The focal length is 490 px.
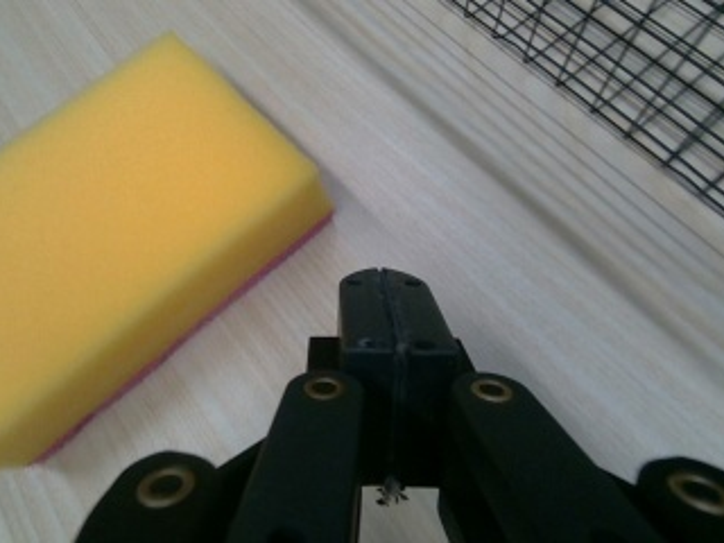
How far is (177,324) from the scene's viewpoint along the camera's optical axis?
0.424 feet

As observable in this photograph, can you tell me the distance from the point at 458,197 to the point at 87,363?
0.11 meters

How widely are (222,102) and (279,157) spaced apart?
25 millimetres

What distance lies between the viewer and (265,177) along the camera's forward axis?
0.406ft

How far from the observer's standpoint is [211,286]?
0.13 metres

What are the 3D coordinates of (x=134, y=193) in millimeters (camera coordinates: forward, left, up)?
(124, 59, 20)

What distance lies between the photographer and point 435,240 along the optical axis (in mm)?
148

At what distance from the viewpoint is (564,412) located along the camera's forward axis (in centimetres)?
13.0

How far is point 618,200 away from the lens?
5.87 inches

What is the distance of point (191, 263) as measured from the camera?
0.388ft

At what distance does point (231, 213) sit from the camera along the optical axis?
121mm

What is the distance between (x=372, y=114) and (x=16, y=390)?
12.8cm

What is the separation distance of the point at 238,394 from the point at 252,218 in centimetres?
5.0

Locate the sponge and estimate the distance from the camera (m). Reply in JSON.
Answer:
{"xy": [89, 243], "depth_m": 0.120}

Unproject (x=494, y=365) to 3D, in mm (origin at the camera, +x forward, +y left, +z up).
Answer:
(135, -35, -25)

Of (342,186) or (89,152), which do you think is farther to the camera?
(342,186)

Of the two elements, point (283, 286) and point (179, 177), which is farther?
point (283, 286)
